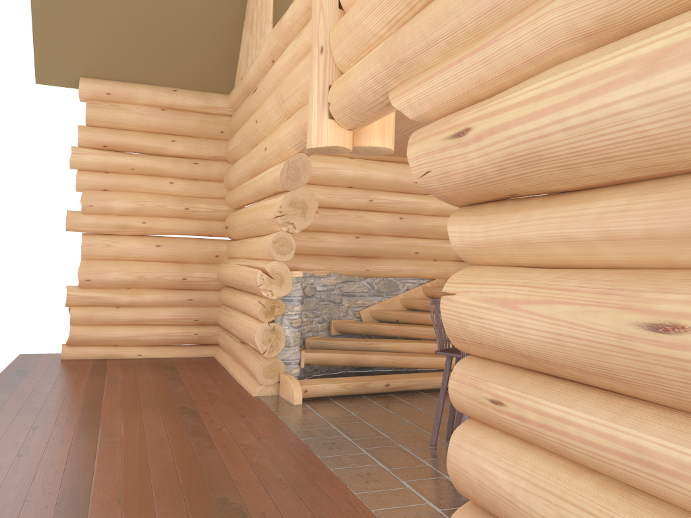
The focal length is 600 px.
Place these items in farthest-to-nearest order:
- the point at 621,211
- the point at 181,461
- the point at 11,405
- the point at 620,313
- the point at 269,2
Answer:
the point at 269,2 → the point at 11,405 → the point at 181,461 → the point at 621,211 → the point at 620,313

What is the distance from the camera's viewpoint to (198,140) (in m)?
9.83

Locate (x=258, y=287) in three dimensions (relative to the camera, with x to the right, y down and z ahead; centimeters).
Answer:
(-103, 34, 711)

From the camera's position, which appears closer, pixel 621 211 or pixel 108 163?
pixel 621 211

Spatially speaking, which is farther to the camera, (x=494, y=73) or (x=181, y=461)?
(x=181, y=461)

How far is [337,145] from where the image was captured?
5019 mm

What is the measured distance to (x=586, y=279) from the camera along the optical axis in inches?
86.7

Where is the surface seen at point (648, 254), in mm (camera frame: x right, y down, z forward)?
(1034, -15, 2044)

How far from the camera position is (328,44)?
503cm

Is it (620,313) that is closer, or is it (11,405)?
(620,313)

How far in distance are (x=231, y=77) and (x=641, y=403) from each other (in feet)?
29.8

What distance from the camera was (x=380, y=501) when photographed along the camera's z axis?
13.4 feet

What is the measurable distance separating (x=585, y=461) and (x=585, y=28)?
162 centimetres

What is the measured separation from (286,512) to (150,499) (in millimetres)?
935

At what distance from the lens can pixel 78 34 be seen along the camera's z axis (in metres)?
8.88

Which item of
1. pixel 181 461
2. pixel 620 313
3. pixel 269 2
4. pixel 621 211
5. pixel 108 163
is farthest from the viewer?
pixel 108 163

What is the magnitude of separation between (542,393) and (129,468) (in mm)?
3436

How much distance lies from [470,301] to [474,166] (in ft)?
2.08

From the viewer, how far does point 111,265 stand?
942 centimetres

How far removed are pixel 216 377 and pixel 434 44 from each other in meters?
6.08

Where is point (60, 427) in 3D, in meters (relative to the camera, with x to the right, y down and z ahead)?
(-2.67, 1.58, 5.60)

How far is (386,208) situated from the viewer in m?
9.06

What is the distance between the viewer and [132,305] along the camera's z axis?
31.4ft
